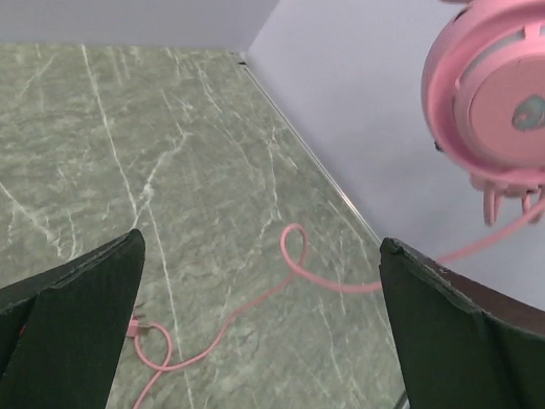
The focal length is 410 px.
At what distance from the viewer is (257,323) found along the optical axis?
0.526m

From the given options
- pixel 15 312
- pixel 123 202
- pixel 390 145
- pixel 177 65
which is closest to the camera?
pixel 15 312

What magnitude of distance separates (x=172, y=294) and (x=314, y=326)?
0.212 m

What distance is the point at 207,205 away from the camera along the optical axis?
0.592 meters

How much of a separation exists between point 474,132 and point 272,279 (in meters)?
0.419

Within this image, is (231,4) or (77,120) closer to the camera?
(77,120)

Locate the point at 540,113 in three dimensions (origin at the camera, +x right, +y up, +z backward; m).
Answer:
(0.123, 0.042, -0.183)

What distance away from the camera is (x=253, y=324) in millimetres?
522

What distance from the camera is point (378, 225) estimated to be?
0.833m

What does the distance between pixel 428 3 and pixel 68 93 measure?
59.0 centimetres

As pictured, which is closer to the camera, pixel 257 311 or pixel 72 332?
pixel 72 332

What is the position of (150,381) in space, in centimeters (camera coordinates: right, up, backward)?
(-12.3, -17.8, -41.5)

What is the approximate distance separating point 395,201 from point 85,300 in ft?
2.513

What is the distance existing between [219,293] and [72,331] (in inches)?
16.83

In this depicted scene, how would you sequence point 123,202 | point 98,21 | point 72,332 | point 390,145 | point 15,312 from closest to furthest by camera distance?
point 15,312, point 72,332, point 123,202, point 98,21, point 390,145

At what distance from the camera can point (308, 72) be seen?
85.2 cm

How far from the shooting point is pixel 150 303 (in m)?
0.460

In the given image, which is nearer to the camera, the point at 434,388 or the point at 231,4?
the point at 434,388

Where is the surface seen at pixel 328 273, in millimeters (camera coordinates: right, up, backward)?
(91, -110, -658)

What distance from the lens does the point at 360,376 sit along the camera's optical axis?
0.575m

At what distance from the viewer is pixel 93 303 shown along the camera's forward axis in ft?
0.362

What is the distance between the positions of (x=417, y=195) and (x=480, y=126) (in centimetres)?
61.3

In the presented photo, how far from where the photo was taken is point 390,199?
0.819 metres
